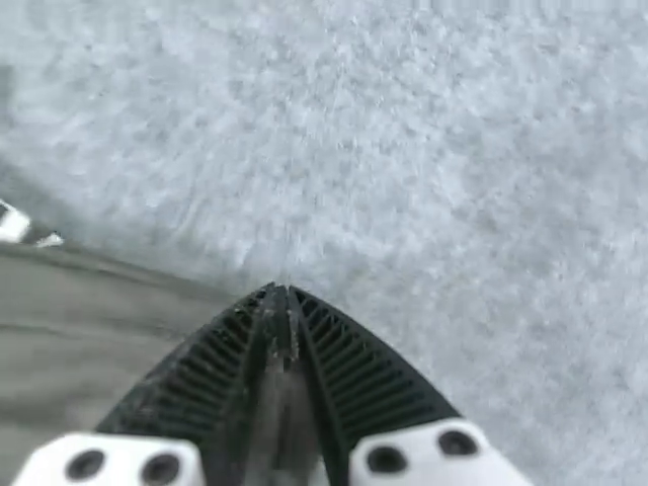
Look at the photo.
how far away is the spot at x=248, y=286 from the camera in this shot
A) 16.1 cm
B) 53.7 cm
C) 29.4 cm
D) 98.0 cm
A
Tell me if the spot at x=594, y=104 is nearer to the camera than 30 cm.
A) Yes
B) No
A
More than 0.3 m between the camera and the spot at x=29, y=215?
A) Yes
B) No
B
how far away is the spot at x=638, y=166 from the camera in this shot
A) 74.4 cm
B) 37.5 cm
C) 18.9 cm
C
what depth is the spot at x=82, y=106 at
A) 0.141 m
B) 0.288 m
A
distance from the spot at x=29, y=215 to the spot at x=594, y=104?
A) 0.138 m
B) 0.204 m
B
